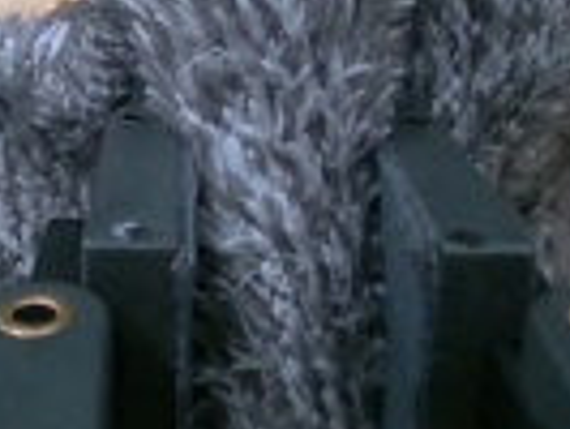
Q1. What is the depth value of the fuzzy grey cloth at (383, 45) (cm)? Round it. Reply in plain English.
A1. From where the picture was taken, the fuzzy grey cloth at (383, 45) is about 9 cm away.

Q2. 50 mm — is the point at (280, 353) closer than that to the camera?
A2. No.

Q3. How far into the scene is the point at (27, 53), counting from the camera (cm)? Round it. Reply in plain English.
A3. In camera coordinates, the point at (27, 53) has a depth of 9 cm.

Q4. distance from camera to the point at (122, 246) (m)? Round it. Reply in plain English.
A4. The point at (122, 246) sits 0.07 m from the camera.

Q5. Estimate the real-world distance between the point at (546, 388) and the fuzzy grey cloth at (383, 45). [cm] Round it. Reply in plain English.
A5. distance from the point at (546, 388) to the fuzzy grey cloth at (383, 45) is roughly 3 cm

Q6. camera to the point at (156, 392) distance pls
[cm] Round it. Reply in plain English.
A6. From where the picture was taken, the point at (156, 392) is about 8 cm away.

